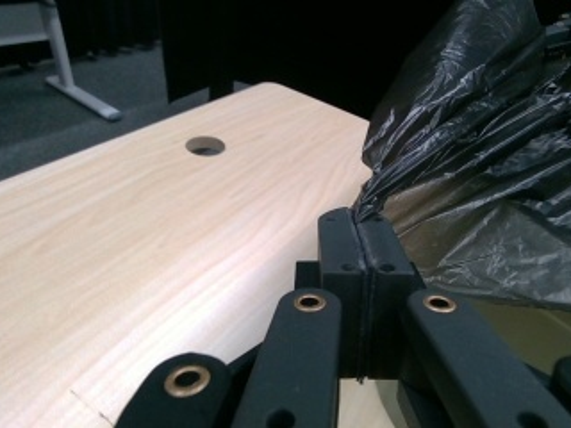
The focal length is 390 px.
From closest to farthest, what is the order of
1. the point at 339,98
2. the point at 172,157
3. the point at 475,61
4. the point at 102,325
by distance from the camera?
the point at 475,61
the point at 102,325
the point at 172,157
the point at 339,98

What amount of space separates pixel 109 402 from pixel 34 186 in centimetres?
25.7

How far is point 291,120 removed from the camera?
599 mm

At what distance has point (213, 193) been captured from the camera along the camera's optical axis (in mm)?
439

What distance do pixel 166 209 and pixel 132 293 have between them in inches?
4.27

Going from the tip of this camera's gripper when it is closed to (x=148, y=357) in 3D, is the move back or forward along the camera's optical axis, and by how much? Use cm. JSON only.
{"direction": "forward", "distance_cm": 17.2}

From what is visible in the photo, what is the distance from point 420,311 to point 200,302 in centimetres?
28.1

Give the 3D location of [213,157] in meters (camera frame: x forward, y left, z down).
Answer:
(0.493, 0.089, -0.070)

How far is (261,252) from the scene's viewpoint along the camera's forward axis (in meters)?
0.378

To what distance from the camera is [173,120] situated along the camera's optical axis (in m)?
0.554

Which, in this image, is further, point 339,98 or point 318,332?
point 339,98

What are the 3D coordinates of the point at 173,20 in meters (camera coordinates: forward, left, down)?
(1.486, 0.416, -0.728)

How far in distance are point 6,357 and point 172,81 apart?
1536 millimetres

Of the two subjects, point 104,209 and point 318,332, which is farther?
point 104,209

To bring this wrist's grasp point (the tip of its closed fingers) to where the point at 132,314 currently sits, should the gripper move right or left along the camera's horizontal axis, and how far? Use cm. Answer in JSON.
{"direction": "left", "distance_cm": 13.7}

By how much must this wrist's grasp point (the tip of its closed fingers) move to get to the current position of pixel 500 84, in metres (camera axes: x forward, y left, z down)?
(0.054, -0.078, -0.066)

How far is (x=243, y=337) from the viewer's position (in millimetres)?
304

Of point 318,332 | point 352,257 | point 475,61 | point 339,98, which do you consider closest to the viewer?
point 318,332

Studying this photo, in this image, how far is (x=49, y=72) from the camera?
2128mm

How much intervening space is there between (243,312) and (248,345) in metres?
0.030

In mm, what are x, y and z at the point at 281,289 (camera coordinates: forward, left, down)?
(345, 3, 67)

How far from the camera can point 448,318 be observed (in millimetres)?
65

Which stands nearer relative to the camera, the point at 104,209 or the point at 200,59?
the point at 104,209

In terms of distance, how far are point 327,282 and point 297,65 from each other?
5.289ft

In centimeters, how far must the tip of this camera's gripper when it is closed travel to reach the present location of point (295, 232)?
29.3

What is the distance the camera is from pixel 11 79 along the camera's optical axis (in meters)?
2.019

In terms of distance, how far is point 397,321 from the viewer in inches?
3.17
